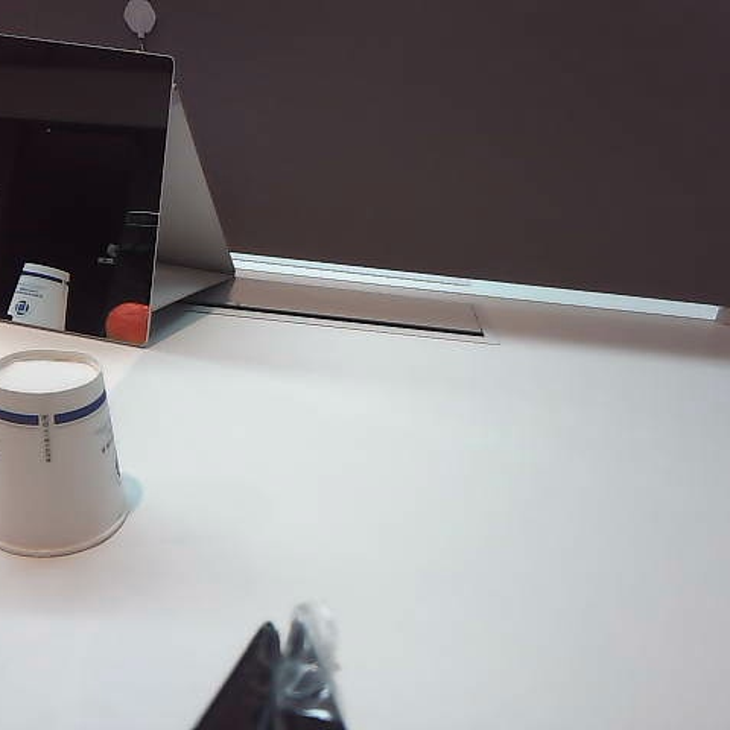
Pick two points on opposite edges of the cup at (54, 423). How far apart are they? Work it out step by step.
Real size ≈ 10.3 cm
Opposite edges: (54, 350), (54, 554)
Apparent size = 554 - 350 = 204 px
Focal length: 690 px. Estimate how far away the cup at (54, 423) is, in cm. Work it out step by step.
Distance = focal length · real size / apparent size = 690 · 10.3 / 204 = 34.8 cm
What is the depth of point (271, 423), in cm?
49.0
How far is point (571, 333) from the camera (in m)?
0.732
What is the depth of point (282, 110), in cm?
72.5
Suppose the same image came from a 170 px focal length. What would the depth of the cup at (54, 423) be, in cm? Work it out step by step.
Distance = focal length · real size / apparent size = 170 · 10.3 / 204 = 8.6 cm
